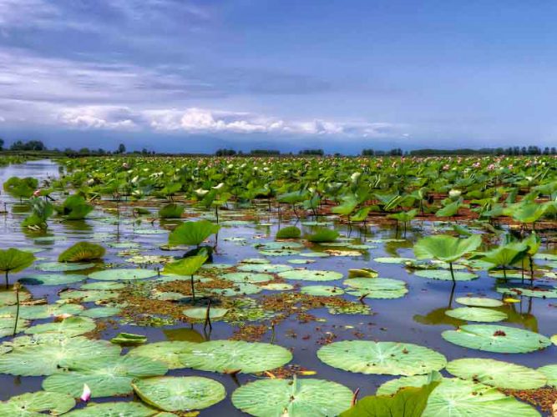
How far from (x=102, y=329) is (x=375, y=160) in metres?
26.7

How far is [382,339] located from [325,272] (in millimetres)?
1500

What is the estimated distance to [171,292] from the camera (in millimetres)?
3803

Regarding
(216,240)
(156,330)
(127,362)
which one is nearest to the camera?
(127,362)

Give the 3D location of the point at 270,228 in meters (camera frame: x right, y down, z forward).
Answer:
(-0.11, 0.27, 7.30)

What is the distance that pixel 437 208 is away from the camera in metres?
8.74

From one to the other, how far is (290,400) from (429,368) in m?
0.73

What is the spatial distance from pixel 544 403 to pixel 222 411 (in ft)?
4.26

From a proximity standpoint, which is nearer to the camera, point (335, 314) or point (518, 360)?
point (518, 360)

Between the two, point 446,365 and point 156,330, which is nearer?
point 446,365

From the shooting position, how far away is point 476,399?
2047mm

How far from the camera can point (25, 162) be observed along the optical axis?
1452 inches

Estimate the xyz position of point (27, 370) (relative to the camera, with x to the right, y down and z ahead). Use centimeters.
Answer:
(-111, 72, 235)

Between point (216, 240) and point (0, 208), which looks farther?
point (0, 208)

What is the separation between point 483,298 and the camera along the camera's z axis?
3.74 m

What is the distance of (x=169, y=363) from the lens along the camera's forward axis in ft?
8.17

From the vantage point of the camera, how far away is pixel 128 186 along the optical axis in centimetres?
1098

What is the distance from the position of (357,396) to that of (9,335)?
187 centimetres

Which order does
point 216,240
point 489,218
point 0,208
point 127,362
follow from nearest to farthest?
point 127,362 → point 216,240 → point 489,218 → point 0,208

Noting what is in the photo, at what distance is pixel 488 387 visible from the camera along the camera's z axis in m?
2.17

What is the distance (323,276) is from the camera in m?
4.24

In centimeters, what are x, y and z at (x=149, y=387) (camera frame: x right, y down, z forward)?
(-53, 74, 219)

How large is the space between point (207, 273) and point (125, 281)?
68 cm
